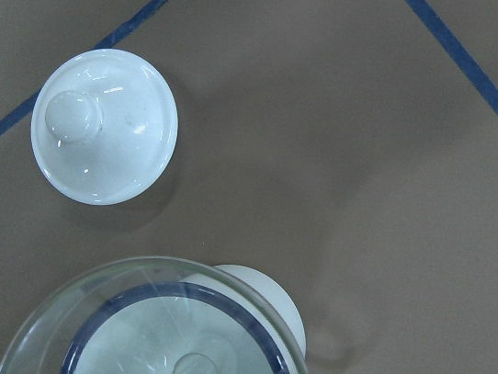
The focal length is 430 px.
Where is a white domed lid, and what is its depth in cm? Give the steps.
Position in the image: (105, 126)
Endpoints: (104, 49), (104, 204)
Size in the image = 204 - 49 = 155 px
Physical size ≈ 10.4 cm
Distance from the camera = focal length × physical size / size in the image = 430 × 10.4 / 155 = 28.9 cm
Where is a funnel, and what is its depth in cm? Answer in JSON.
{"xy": [155, 328], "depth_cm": 19.3}
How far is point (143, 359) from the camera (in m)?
0.192
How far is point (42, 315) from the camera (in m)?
0.188
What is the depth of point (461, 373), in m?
0.254
